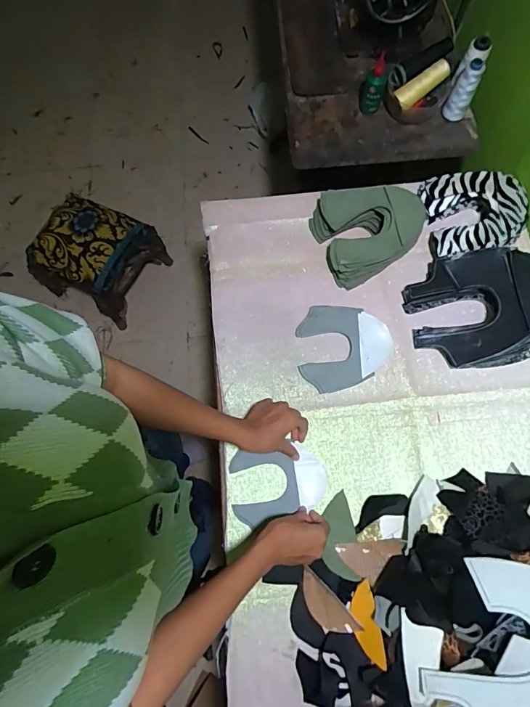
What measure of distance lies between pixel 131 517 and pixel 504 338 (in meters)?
0.627

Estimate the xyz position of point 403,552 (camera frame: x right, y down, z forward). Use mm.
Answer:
(199, 285, 582)

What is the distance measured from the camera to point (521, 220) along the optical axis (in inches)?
28.31

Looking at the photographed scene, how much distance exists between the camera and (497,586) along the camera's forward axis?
0.520 m

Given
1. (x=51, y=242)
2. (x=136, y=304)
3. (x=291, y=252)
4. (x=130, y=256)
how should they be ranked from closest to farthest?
1. (x=291, y=252)
2. (x=51, y=242)
3. (x=130, y=256)
4. (x=136, y=304)

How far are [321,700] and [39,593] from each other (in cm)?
54.0

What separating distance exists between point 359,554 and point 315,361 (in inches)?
12.23

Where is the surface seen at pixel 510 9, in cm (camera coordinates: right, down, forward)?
(49.0, -68.6, 80.9)

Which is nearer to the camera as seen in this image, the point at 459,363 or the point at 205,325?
the point at 459,363

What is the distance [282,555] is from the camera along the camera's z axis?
0.548 m

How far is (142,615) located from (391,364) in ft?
1.801

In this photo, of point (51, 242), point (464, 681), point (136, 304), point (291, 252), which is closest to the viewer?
point (464, 681)

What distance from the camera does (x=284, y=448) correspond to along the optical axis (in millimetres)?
647

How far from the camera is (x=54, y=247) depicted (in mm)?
1254

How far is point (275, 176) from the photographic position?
174.4 centimetres

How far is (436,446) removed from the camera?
2.187 ft

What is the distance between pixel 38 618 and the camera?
0.218 m

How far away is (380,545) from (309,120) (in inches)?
33.00

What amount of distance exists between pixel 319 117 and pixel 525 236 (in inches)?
19.13

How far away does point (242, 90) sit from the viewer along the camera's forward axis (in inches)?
75.51

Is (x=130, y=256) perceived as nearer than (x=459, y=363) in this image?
No

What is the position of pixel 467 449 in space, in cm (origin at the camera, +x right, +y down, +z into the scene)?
(33.2, 15.8, 66.4)

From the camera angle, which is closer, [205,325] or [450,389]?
[450,389]
